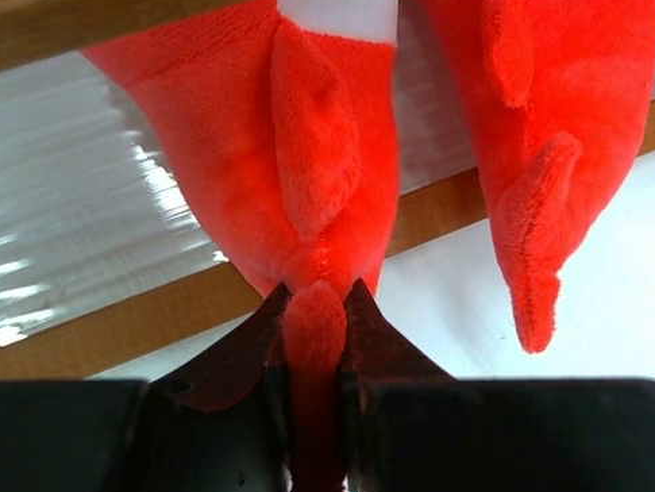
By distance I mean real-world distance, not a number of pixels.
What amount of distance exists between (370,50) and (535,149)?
0.05 meters

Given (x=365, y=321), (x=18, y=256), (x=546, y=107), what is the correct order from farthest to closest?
(x=18, y=256)
(x=546, y=107)
(x=365, y=321)

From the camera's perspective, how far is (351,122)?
12.6cm

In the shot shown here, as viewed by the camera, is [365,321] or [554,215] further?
[554,215]

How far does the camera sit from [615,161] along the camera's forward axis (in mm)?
146

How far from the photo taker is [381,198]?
139mm

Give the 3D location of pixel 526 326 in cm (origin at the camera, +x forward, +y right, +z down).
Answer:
(15.6, 5.9, 2.4)

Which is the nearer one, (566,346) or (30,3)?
(30,3)

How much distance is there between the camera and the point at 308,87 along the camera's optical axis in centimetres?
12.1

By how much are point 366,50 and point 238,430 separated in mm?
114

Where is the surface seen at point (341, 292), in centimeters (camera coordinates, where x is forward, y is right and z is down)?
(12.2, 0.3, 1.1)

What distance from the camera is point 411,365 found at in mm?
83

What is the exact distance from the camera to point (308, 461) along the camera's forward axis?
9.5 cm

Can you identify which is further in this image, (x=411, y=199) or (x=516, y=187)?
(x=411, y=199)

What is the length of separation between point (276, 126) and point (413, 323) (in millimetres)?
120

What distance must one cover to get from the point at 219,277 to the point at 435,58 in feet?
0.40

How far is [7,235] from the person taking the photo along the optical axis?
0.19 metres

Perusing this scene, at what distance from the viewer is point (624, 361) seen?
227 mm

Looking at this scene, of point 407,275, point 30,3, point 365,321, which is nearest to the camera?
point 30,3

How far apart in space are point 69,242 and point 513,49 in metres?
0.16

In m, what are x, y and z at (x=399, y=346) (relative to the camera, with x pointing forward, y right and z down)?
(0.093, 0.013, 0.018)

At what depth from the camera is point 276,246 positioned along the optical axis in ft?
0.41
